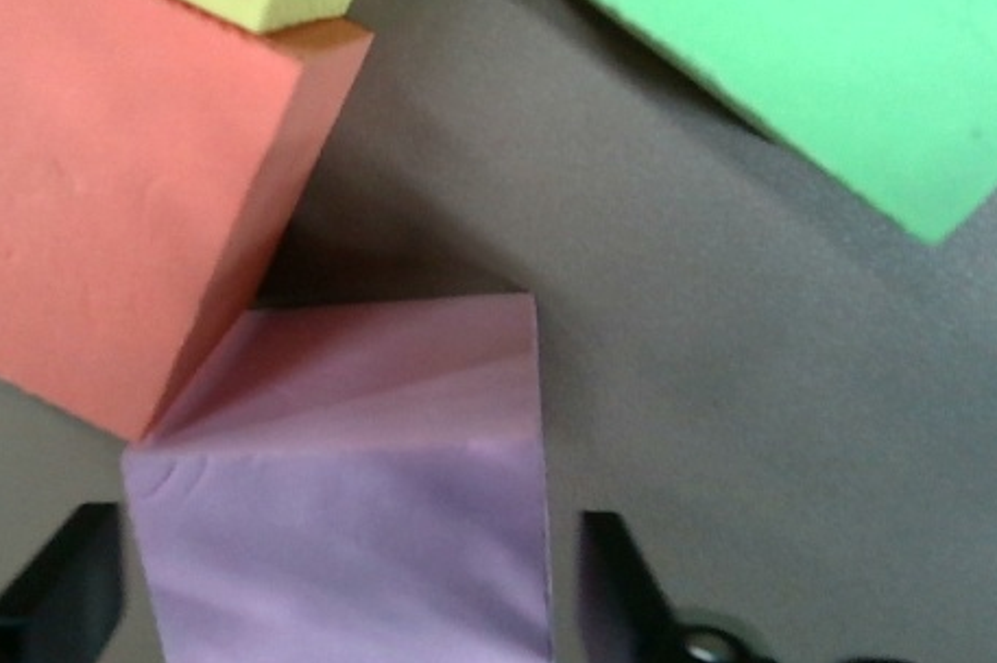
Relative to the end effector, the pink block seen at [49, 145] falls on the left.
